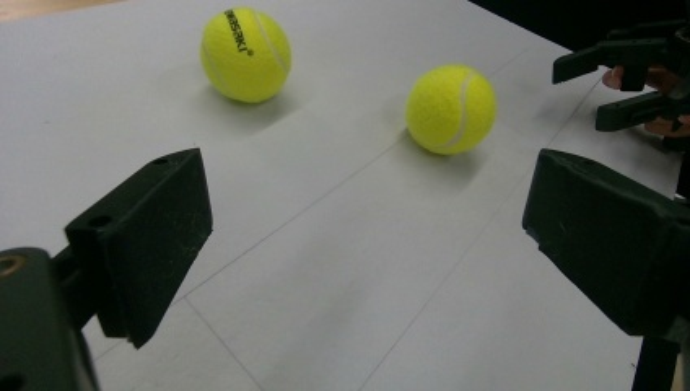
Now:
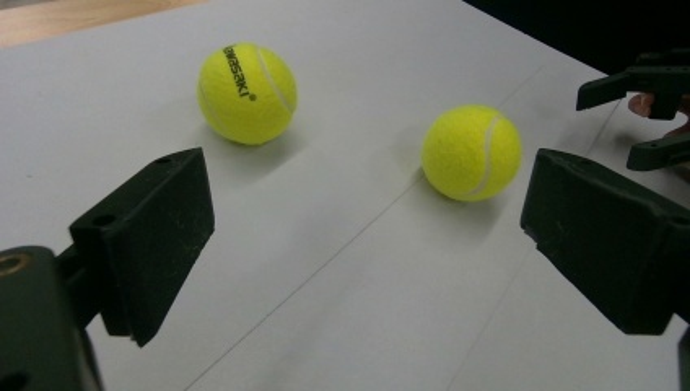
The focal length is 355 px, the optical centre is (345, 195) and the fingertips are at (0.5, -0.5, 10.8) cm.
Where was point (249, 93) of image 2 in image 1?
[247, 49]
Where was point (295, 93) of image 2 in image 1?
[289, 53]
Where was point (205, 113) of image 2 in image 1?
[208, 70]
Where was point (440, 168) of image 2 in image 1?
[421, 120]
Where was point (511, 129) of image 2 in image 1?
[486, 83]
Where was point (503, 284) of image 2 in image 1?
[480, 225]
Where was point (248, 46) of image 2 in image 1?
[246, 9]
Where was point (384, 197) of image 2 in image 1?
[371, 152]
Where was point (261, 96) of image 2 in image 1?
[258, 52]
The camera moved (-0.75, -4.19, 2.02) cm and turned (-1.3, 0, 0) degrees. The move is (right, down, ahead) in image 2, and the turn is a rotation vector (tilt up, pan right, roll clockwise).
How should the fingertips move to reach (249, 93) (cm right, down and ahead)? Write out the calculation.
Same point in image 1: (247, 49)
Lens distortion: small
Without the rotation = (247, 49) rotated by (1.3, 0, 0) degrees = (246, 39)
Parallax in y = 39 - 93 = -54 px
Pixels from centre = 39 - 195 = -156 px
Depth = (focal length * move down - pixels from centre * move ahead) / parallax = (355 * (-4.19) - (-156) * 2.02) / (-54) = (-1487.45 - (-315.12)) / (-54) = -1172.33 / (-54) = 21.7 cm
Right of the camera = (x - centre x) * depth / focal length = (249 - 345) * 21.7 / 355 = -5.9 cm
Down from the camera = (y - centre y) * depth / focal length = (93 - 195) * 21.7 / 355 = -6.2 cm
Offset = (right, down, depth) - fingertips = (-5.9, -6.2, 21.7) - (0.5, -0.5, 10.8) = (-6.4, -5.7, 10.9) cm
Would closing now pinch that exact spot? no
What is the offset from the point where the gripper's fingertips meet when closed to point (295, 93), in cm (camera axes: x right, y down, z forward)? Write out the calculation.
Same point in image 1: (289, 53)
Lens distortion: small
Without the rotation = (289, 53) rotated by (1.3, 0, 0) degrees = (288, 44)
Parallax in y = 44 - 93 = -49 px
Pixels from centre = 44 - 195 = -151 px
Depth = (focal length * move down - pixels from centre * move ahead) / parallax = (355 * (-4.19) - (-151) * 2.02) / (-49) = (-1487.45 - (-305.02)) / (-49) = -1182.43 / (-49) = 24.1 cm
Right of the camera = (x - centre x) * depth / focal length = (295 - 345) * 24.1 / 355 = -3.4 cm
Down from the camera = (y - centre y) * depth / focal length = (93 - 195) * 24.1 / 355 = -6.9 cm
Offset = (right, down, depth) - fingertips = (-3.4, -6.9, 24.1) - (0.5, -0.5, 10.8) = (-3.9, -6.4, 13.3) cm
Would closing now pinch that exact spot? no
